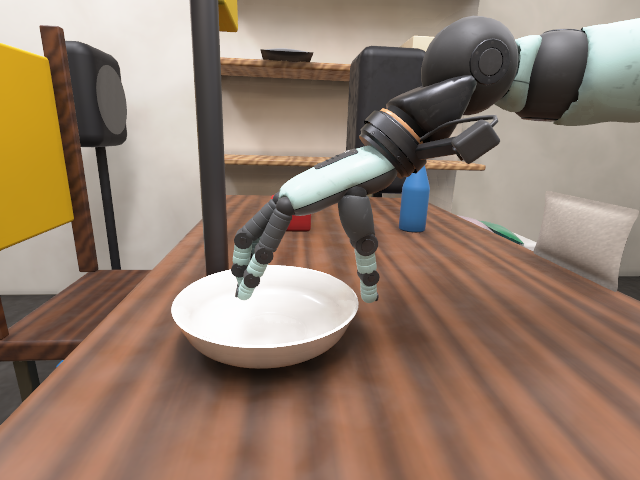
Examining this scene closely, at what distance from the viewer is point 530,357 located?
13.92 inches

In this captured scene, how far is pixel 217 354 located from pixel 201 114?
0.27 m

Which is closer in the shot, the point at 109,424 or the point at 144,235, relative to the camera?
the point at 109,424

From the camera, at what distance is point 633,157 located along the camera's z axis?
2.40 m

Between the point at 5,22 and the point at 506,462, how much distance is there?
243.0cm

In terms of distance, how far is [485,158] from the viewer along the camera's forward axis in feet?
7.58

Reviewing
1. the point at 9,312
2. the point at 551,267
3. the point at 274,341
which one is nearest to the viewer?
the point at 274,341

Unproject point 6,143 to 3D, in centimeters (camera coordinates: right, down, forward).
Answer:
(-71.1, -21.9, 81.9)

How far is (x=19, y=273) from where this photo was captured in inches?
78.90

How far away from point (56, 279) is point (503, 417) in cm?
239.4

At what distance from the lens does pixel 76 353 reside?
13.24 inches

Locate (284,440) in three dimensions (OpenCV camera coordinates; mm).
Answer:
(-24, 138, 248)

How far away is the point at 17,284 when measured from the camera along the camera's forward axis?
2.02 metres

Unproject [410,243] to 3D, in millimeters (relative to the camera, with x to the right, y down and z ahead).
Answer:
(182, 7, 725)

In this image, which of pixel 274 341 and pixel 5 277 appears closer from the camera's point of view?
pixel 274 341

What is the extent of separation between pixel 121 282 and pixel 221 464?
100.7 centimetres

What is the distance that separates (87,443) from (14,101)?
0.94 m

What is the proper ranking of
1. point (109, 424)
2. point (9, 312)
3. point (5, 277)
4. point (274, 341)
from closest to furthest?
point (109, 424) < point (274, 341) < point (9, 312) < point (5, 277)

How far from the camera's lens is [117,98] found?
4.890 ft

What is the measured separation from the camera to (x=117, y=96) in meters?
1.49

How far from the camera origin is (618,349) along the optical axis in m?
0.37

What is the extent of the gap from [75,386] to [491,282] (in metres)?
0.52

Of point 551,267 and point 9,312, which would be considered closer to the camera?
point 551,267
